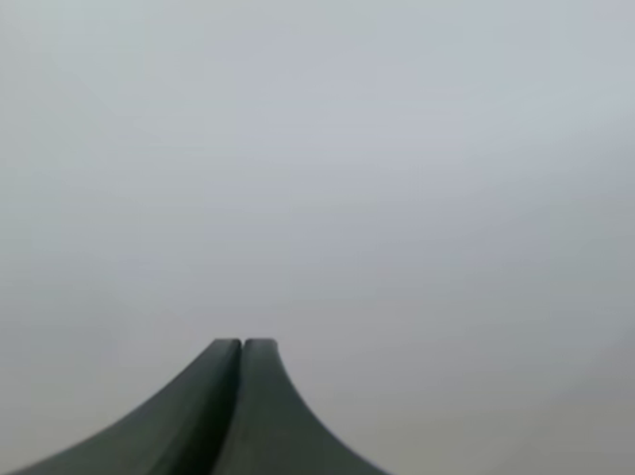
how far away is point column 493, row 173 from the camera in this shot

around 54.0 cm

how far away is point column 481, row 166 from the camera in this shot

around 54.0 cm

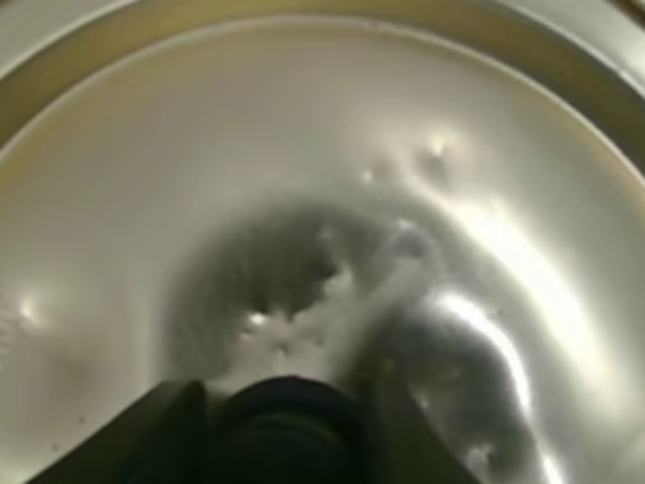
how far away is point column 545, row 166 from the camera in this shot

around 13.3 cm

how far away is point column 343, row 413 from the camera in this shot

around 12.1 cm

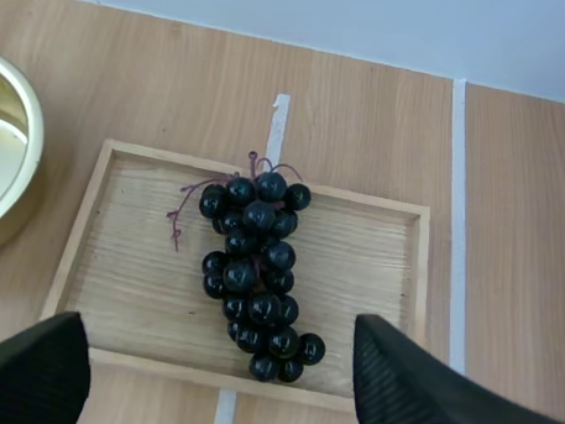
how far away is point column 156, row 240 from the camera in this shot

around 36.0 cm

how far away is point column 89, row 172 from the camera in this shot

around 38.1 cm

